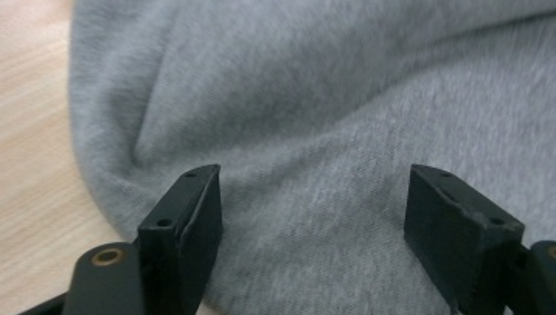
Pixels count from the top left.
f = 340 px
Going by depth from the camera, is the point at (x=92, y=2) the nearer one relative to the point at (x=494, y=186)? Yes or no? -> No.
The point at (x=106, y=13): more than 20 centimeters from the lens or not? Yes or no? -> No.
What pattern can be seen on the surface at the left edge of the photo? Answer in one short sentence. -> It has a pale wood-grain pattern of fine streaks.
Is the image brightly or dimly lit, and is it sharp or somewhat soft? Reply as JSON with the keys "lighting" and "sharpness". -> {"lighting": "bright", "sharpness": "somewhat soft"}
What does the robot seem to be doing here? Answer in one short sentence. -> It seems to be handling a piece of cloth, perhaps to fold or move it.
